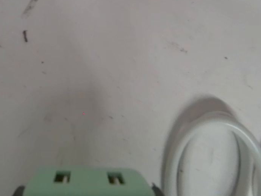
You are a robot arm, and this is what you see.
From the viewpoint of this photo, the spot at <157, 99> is 0.15 metres away.
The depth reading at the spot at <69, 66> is 0.12 metres.
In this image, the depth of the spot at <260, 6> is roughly 0.18 metres.
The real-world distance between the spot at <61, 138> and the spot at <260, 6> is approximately 0.15 metres.
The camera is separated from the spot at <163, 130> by 0.15 metres.
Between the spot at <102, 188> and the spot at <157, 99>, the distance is 0.07 metres.
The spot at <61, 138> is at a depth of 0.12 metres.
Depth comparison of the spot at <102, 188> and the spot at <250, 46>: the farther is the spot at <250, 46>.
